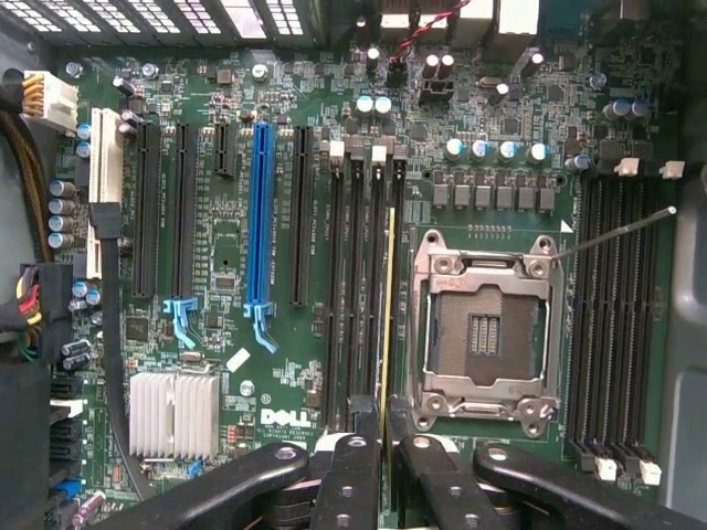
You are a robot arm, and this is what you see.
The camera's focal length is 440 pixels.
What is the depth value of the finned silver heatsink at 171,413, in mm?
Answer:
Its depth is about 225 millimeters.
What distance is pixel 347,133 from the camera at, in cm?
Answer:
I'd estimate 22.3 centimeters.
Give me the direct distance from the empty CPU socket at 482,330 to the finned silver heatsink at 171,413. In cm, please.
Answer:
~16.6 centimeters
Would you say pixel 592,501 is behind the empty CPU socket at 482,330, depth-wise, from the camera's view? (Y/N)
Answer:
N
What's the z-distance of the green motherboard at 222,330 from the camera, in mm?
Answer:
I'd say 230 millimeters.
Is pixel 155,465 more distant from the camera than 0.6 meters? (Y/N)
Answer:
N
